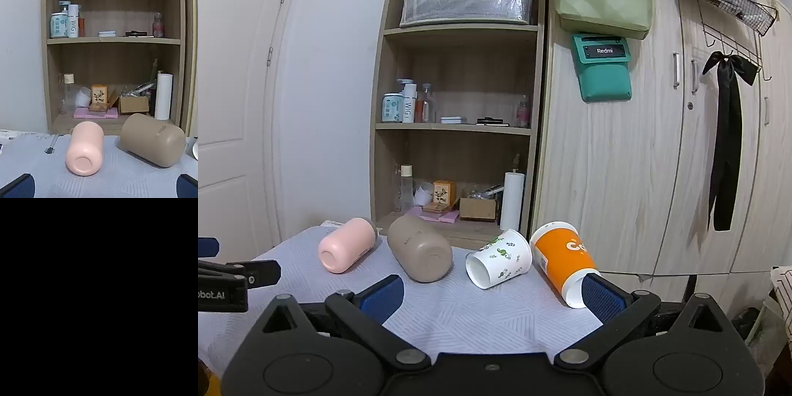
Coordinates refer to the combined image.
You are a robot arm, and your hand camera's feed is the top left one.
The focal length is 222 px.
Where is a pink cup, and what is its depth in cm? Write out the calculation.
Pixel: (84, 149)
Endpoints: (68, 147), (102, 150)
Size in the image = √((102 − 68)² + (150 − 147)²) = 34 px
Physical size ≈ 5.5 cm
Depth = focal length × physical size / size in the image = 222 × 5.5 / 34 = 35.9 cm
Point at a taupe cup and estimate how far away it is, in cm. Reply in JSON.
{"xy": [152, 139], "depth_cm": 36.6}
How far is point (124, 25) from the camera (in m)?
0.942
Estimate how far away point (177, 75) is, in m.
0.761
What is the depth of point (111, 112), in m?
0.915
